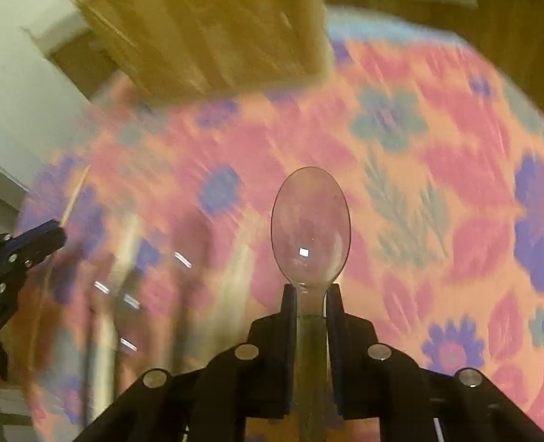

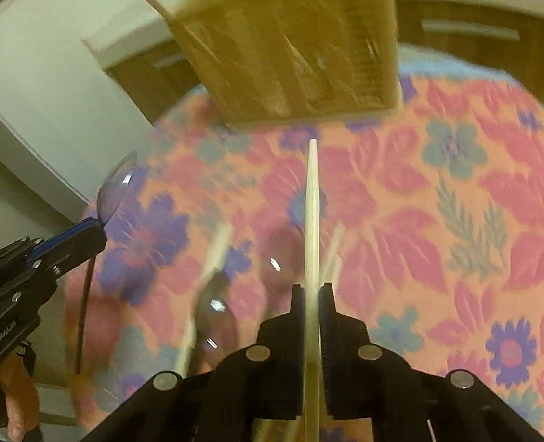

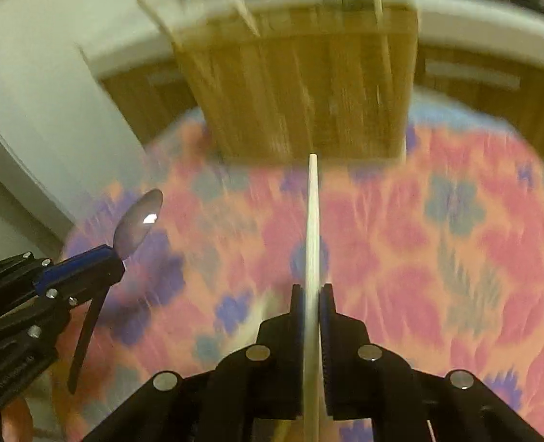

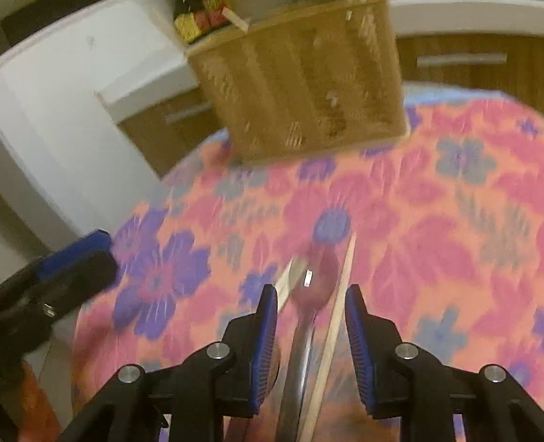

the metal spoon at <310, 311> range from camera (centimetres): 19.1
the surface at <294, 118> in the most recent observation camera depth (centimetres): 27.0
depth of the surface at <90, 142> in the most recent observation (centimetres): 54.9
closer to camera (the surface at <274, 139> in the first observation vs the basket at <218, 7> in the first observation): basket at <218, 7> in the first observation
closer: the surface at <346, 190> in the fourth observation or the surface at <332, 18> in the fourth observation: surface at <332, 18> in the fourth observation
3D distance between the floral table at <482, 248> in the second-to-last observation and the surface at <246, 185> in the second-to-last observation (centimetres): 22.3
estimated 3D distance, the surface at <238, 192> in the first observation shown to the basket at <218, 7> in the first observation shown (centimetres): 13.2
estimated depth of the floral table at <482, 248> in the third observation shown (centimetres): 19.5
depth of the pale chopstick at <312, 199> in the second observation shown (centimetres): 15.3
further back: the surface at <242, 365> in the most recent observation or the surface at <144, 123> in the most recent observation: surface at <144, 123> in the most recent observation
